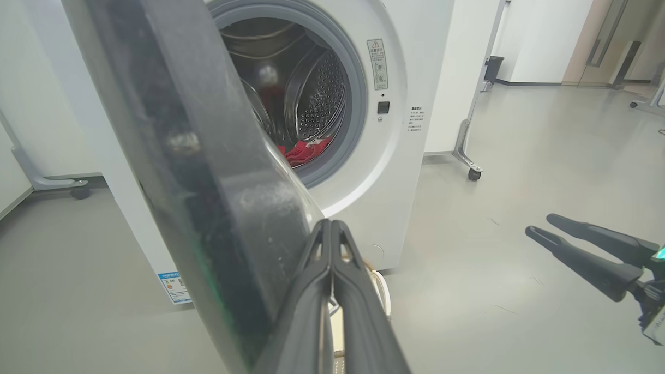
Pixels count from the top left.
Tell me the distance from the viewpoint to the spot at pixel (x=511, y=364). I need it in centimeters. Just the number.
52.3

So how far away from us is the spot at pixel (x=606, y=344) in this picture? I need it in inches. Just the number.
21.9

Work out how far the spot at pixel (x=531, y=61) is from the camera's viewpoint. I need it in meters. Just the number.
2.666

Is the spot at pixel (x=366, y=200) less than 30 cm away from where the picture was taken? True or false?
False

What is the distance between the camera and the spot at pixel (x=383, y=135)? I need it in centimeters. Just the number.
48.1

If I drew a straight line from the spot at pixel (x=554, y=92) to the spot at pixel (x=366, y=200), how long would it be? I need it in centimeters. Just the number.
311.1

